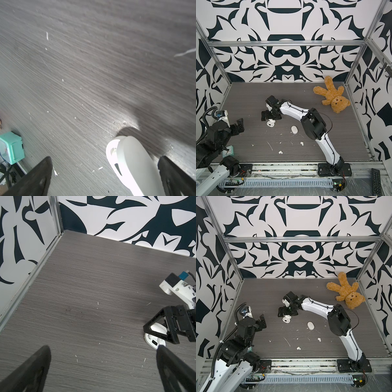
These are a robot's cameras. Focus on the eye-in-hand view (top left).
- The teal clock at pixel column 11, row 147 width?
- I'd put it at 6.2 cm.
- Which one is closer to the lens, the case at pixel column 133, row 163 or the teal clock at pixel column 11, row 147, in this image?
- That would be the case.
